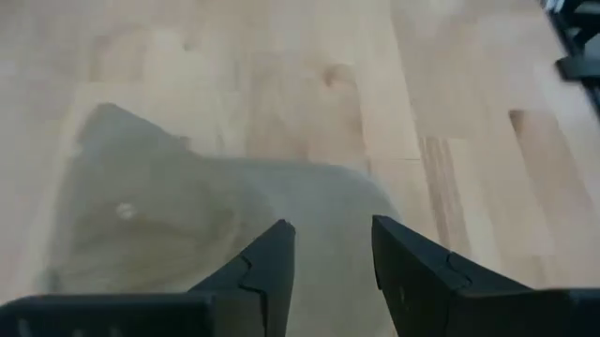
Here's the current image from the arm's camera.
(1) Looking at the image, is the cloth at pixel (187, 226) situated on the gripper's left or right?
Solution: left
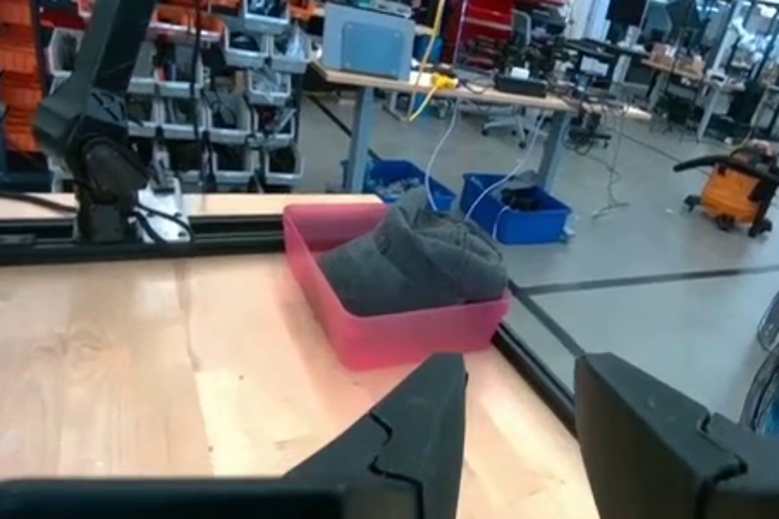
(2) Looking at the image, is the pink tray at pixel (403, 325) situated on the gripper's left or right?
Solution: left
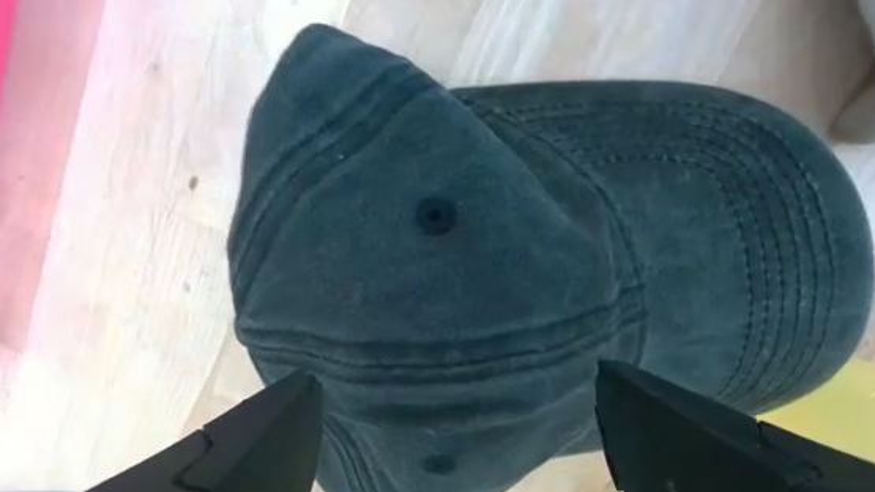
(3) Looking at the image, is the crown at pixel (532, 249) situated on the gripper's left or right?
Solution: right
